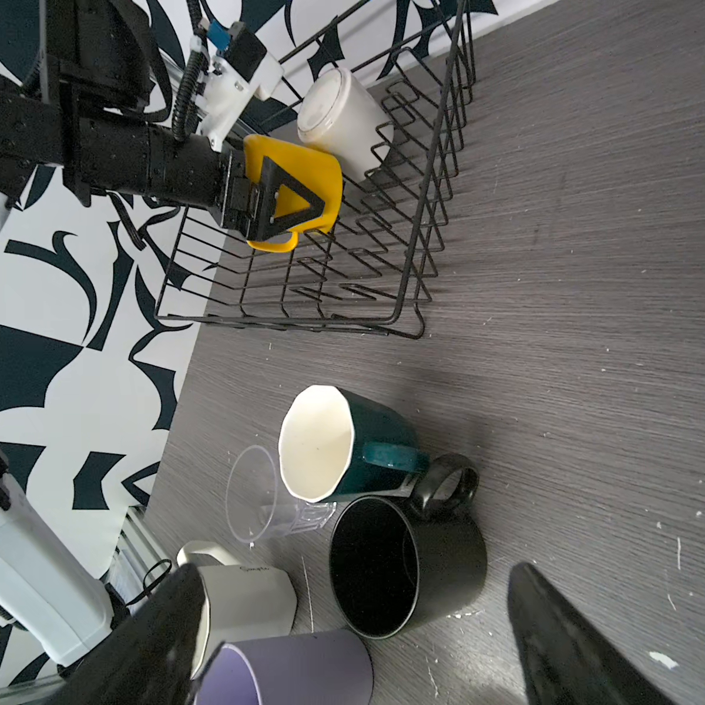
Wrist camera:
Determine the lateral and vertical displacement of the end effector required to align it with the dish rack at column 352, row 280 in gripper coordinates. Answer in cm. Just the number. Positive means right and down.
-1.5, 5.3
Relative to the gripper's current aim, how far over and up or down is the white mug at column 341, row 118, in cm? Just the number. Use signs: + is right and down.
-2.4, -10.9
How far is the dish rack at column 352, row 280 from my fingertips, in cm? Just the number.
41.8
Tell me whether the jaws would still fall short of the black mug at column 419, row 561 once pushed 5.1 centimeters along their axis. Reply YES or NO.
YES
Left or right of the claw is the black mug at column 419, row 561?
right
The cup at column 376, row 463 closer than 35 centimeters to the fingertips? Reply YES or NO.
YES
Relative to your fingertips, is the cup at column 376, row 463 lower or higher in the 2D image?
higher
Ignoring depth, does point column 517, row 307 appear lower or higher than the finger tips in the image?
higher
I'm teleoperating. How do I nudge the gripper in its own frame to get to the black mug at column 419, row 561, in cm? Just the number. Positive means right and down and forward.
3.4, 12.8, 10.3
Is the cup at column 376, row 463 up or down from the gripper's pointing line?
down
